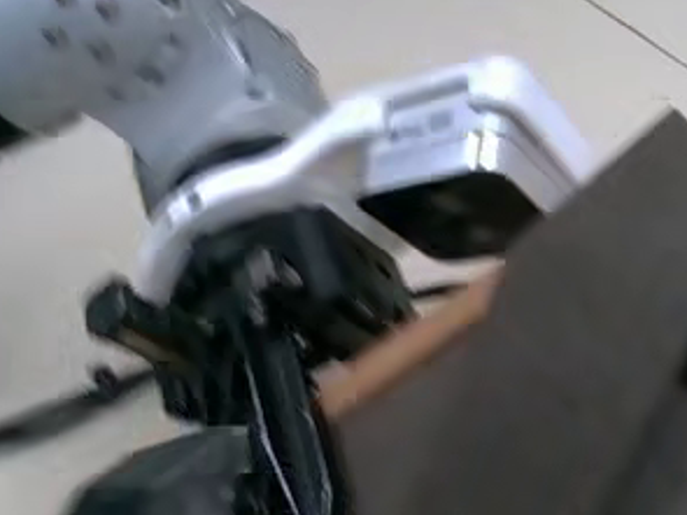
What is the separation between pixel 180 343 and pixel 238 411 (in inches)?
1.17

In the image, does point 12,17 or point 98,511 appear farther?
point 12,17

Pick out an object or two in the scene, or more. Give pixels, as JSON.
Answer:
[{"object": "back panel", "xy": [615, 432]}]

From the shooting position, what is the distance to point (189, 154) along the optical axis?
27.1 centimetres

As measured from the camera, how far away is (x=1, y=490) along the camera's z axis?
364 millimetres

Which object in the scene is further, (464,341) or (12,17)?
(12,17)

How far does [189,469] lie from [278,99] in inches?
7.81

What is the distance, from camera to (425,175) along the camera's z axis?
21.2 cm

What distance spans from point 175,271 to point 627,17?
0.413 m

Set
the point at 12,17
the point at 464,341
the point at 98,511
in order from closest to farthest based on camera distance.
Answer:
the point at 98,511, the point at 464,341, the point at 12,17

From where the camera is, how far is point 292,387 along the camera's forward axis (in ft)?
0.647

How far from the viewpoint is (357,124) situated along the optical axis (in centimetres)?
22.6

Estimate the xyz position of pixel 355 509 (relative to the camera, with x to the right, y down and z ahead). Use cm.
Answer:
(0.2, 5.0, 17.8)

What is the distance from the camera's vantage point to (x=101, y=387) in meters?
0.389

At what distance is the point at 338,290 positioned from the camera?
8.44 inches

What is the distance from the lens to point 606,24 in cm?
56.4

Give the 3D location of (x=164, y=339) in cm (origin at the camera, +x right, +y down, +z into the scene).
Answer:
(-4.4, 2.1, 23.0)

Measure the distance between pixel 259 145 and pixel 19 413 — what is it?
0.198m
